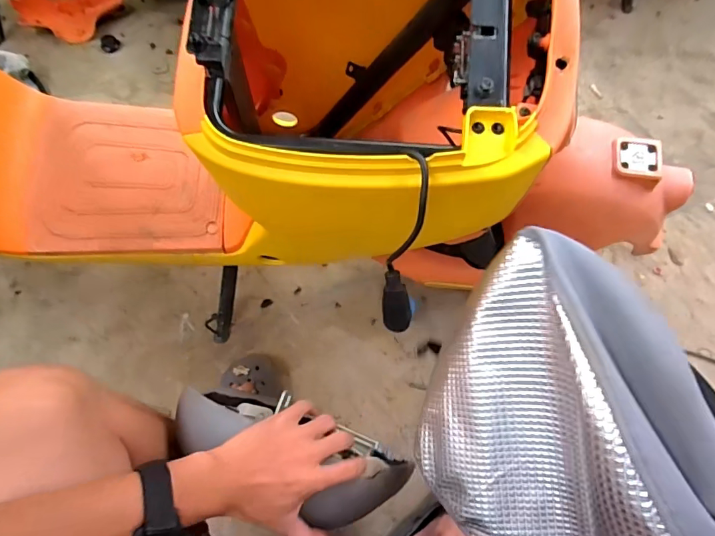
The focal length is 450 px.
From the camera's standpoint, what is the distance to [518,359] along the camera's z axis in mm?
394

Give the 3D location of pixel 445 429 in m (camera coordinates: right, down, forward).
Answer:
(0.087, 0.162, 0.432)

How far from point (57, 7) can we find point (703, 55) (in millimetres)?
1799

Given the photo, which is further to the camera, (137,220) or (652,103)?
(652,103)

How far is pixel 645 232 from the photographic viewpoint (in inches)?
26.36

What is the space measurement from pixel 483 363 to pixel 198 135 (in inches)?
13.18

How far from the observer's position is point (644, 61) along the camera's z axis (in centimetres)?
130.0

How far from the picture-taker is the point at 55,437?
0.367m

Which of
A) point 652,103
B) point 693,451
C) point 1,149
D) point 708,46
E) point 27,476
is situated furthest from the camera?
point 708,46

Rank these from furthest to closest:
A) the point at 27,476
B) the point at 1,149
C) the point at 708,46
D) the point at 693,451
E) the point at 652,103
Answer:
1. the point at 708,46
2. the point at 652,103
3. the point at 1,149
4. the point at 27,476
5. the point at 693,451

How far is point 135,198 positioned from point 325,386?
1.448 ft

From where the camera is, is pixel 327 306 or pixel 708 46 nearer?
pixel 327 306

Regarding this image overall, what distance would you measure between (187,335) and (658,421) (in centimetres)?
77.7

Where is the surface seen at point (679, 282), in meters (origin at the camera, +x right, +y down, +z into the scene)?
(0.658, 0.036, 0.935)

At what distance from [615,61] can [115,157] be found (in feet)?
4.225

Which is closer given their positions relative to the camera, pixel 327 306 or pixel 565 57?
pixel 565 57

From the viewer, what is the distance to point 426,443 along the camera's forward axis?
45.1cm

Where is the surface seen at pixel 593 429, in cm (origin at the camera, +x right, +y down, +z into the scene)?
(14.6, 10.2, 27.3)

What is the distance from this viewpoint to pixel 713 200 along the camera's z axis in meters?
1.046

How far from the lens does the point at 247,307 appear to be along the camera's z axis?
2.900 ft

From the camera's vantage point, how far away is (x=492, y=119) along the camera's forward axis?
1.252 ft

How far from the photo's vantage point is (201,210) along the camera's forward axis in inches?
27.51

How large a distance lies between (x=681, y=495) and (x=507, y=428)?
0.158 meters
